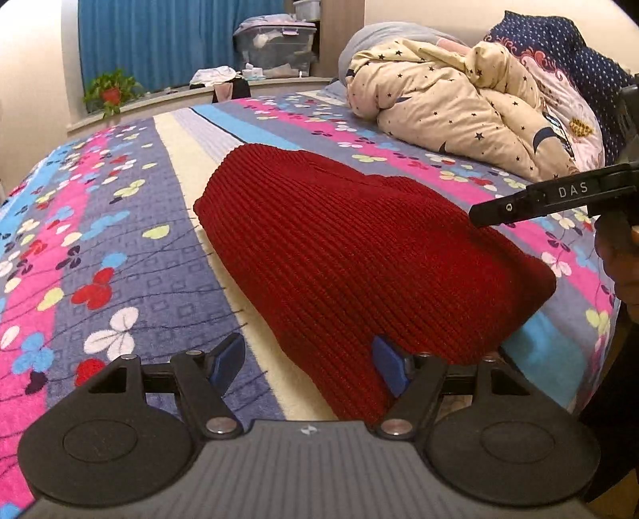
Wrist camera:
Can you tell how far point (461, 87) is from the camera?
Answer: 63.1 centimetres
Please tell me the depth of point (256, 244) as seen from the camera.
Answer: 21.7 centimetres
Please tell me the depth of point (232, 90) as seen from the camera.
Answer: 170.9 centimetres
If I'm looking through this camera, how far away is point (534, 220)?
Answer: 44.6 centimetres
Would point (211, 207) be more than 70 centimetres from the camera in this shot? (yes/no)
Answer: no
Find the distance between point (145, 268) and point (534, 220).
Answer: 64.4 centimetres
